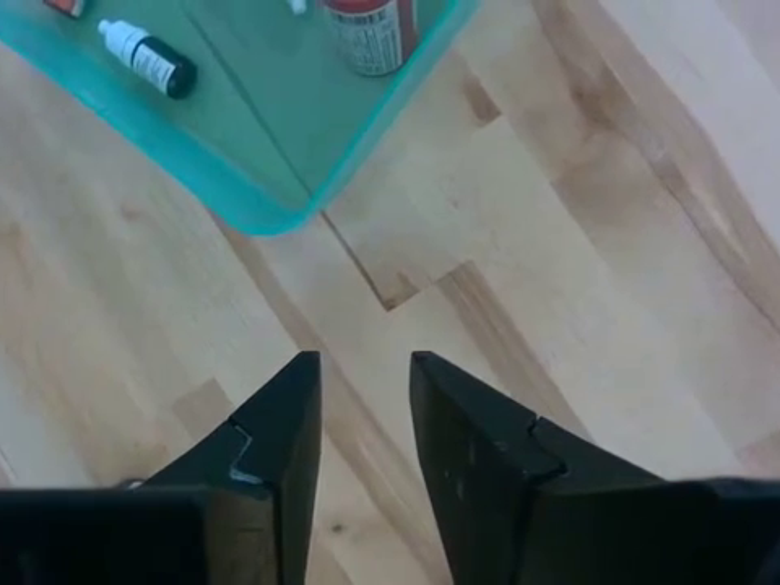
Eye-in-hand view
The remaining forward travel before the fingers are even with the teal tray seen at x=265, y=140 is 154 mm.
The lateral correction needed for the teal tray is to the left.
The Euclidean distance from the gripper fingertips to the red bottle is 124 mm.
